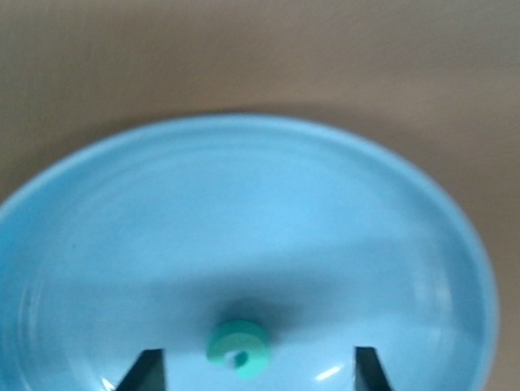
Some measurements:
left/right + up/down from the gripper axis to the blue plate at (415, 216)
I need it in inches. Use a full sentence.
The sideways and vertical offset from the gripper's axis to the blue plate at (415, 216) is 2.3 in right and 2.1 in up.

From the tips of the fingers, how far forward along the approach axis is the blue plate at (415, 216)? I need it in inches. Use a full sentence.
Only counting the approach direction, the blue plate at (415, 216) is forward of the fingertip plane by 0.5 in.

